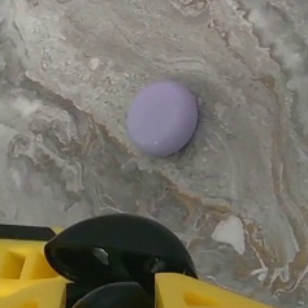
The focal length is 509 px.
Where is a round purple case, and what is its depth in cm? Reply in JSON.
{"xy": [162, 117], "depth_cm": 31.8}
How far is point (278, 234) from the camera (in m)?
0.266
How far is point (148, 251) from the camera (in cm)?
13.8
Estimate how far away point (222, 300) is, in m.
0.079
